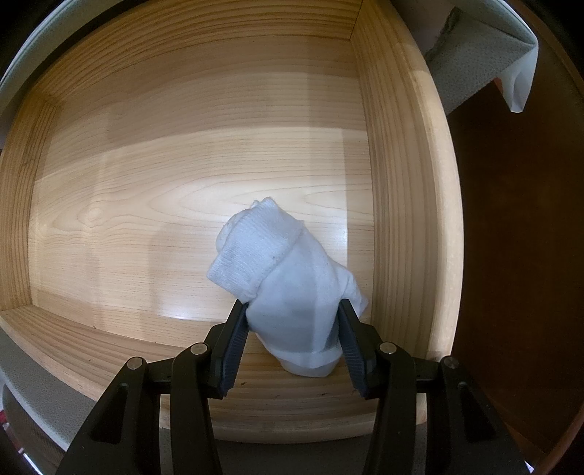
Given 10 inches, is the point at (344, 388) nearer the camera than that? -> yes
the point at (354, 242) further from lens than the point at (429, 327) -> yes
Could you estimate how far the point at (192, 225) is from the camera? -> around 6.2 inches
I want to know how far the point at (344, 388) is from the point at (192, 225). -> around 6.2 inches
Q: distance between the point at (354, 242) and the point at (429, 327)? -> around 3.6 inches
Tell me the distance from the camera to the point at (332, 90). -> around 6.5 inches
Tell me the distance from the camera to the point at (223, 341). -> around 3.2 inches
